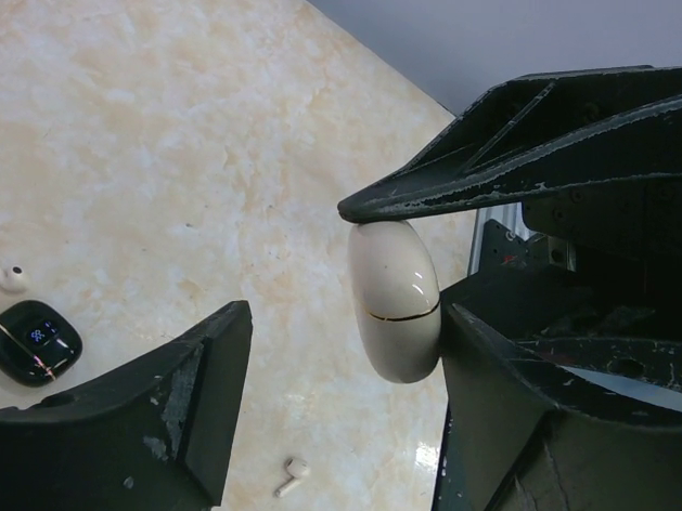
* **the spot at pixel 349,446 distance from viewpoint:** 40.1 cm
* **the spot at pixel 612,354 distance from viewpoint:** 13.9 cm
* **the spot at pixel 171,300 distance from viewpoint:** 36.9 cm
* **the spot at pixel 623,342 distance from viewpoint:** 13.6 cm
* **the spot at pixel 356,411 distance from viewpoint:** 41.7 cm
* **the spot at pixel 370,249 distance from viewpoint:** 12.8 cm
